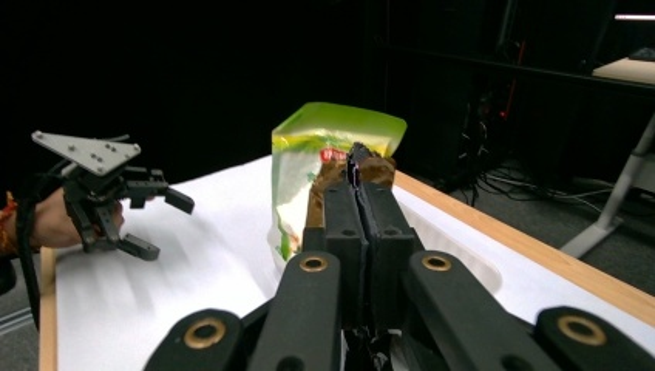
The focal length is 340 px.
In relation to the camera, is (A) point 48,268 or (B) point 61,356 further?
(A) point 48,268

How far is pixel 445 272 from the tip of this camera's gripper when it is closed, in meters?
0.049

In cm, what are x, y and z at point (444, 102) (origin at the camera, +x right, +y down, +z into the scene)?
(56.4, -39.7, 161.4)

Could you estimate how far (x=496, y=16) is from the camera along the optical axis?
61.39 inches

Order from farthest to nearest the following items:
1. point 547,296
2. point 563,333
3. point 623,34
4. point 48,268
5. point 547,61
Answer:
point 547,61 → point 623,34 → point 48,268 → point 547,296 → point 563,333

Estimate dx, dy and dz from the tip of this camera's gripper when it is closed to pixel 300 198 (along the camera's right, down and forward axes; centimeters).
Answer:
(-4.0, 0.9, 28.1)

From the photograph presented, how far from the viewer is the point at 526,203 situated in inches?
67.57

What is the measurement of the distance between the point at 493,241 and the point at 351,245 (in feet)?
1.498

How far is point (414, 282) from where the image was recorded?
0.068 meters

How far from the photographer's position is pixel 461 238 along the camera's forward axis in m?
0.483

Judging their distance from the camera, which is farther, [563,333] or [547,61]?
[547,61]

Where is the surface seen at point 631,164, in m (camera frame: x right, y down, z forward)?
(1.206, -0.082, 1.322)

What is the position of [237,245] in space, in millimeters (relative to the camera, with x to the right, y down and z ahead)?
(-126, 84, 473)

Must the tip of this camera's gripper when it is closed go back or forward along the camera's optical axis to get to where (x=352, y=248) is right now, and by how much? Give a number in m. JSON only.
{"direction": "back", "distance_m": 0.034}

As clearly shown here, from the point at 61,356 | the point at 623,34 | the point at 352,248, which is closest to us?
the point at 352,248

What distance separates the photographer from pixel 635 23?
1.261m

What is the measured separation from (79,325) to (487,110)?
1956 millimetres

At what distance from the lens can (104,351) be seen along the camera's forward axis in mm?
335

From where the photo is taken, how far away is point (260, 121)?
1.406m

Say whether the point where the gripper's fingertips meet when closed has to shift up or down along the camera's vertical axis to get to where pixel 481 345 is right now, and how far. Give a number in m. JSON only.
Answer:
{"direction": "down", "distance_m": 0.017}

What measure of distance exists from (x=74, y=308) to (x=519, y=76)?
1.191 m

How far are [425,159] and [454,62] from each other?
27.06 inches

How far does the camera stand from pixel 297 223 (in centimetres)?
38.6

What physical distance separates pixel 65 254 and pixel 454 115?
1.564 meters

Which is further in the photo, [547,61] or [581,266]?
[547,61]

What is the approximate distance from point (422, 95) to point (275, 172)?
1.448 m

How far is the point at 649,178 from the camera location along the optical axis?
133.2 centimetres
